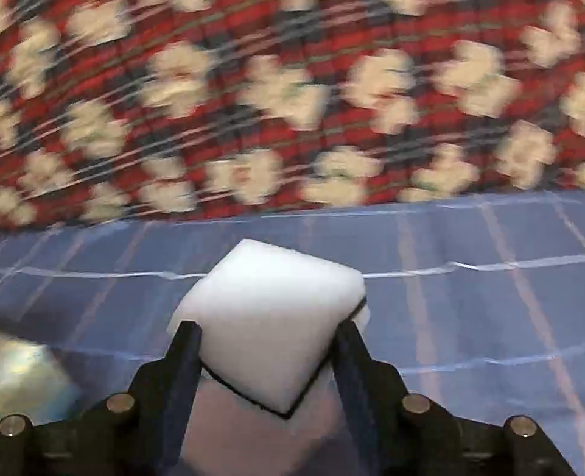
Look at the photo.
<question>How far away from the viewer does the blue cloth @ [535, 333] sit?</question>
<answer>8.1 inches</answer>
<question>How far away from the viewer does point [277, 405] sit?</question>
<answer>3.9 inches</answer>
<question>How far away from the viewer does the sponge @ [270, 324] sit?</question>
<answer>4.5 inches</answer>
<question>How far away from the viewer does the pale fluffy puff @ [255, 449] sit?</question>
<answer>6.9 inches</answer>
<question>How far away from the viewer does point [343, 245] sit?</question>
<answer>12.7 inches</answer>
